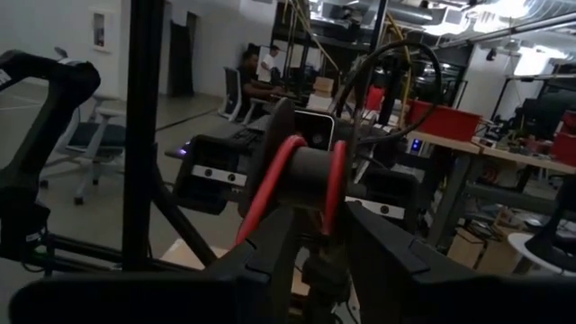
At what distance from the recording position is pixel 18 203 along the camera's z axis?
0.535m

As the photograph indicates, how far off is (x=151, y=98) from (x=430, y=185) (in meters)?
2.563

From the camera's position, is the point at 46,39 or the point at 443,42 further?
the point at 443,42

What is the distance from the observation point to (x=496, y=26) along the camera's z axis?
3956 mm

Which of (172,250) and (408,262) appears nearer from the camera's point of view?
(408,262)

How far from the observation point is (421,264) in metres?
0.061

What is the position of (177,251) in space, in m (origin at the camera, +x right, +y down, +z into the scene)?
(-0.260, 0.203, 0.670)

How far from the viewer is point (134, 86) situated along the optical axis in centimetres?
44.3

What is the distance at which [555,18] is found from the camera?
11.042ft

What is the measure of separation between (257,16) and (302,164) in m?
5.967

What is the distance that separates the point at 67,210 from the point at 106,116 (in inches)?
27.09

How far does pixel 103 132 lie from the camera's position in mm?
2153

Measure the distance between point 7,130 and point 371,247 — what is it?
4221mm

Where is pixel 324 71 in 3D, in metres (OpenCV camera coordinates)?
(0.580, -1.581, 5.041)

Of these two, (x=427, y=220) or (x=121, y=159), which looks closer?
(x=121, y=159)

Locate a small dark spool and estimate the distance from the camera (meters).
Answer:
(306, 171), 0.122 meters

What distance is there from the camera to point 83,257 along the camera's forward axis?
60.8cm

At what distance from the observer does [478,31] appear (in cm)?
425.1
